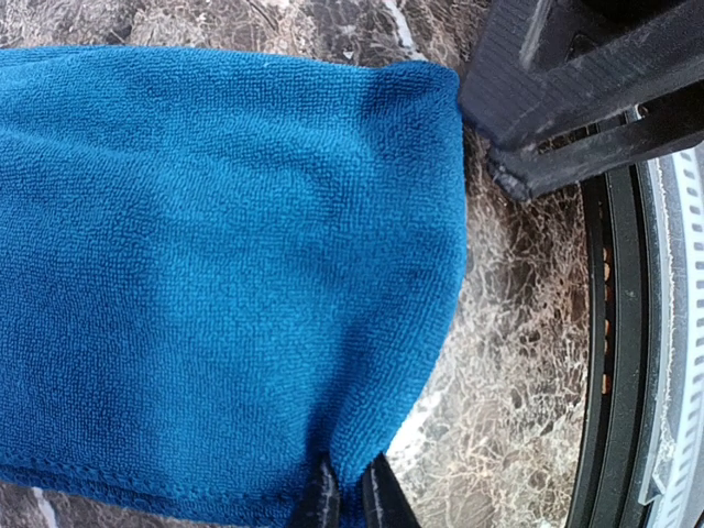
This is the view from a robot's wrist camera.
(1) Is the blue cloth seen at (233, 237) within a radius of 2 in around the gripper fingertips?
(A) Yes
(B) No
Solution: (B)
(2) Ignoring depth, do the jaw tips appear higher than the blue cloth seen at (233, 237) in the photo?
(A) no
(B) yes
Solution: (A)
